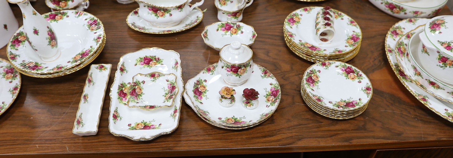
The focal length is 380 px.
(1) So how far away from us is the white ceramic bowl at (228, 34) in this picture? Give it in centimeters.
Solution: About 105.2 centimeters from the camera.
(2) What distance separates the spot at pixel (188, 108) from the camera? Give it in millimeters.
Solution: Looks like 889 millimeters.
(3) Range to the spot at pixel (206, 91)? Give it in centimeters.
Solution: 90.8 centimeters, roughly.
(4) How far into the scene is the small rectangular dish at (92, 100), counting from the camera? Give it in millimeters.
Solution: 892 millimeters from the camera.
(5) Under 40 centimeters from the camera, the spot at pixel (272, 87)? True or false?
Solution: False.
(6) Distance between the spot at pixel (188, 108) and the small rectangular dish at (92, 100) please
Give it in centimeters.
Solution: Best guess: 22.5 centimeters.
